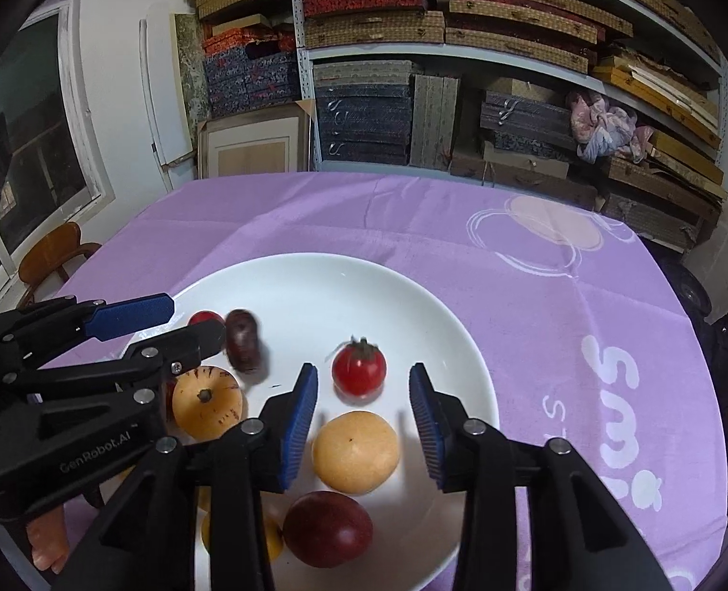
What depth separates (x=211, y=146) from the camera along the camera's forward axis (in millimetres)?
1153

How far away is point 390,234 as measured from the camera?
0.322 meters

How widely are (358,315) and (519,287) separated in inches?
6.23

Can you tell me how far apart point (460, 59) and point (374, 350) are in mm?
1208

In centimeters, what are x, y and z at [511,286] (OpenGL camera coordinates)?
(13.9, 0.9, -25.1)

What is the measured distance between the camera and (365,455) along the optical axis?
121mm

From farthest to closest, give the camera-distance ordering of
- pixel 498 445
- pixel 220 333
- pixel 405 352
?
pixel 405 352 > pixel 220 333 > pixel 498 445

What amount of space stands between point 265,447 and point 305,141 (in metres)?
1.203

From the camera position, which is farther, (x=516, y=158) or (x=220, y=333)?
(x=516, y=158)

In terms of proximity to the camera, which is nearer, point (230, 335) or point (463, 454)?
point (463, 454)

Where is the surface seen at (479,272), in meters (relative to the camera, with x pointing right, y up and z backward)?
(0.112, 0.023, -0.268)

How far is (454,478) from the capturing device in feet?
0.197

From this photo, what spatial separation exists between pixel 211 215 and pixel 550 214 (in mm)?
521

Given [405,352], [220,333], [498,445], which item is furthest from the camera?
[405,352]

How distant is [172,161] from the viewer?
1.110 m

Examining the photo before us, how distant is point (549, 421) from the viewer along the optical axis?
15.6 centimetres

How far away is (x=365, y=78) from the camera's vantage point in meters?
0.912

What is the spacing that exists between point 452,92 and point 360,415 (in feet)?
3.756

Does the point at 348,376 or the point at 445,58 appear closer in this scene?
the point at 348,376

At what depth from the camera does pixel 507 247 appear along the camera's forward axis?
30.1 centimetres

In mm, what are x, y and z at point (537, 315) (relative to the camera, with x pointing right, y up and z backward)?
(152, -17, -224)

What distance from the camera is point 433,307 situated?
19.1cm

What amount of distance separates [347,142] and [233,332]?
1175 millimetres
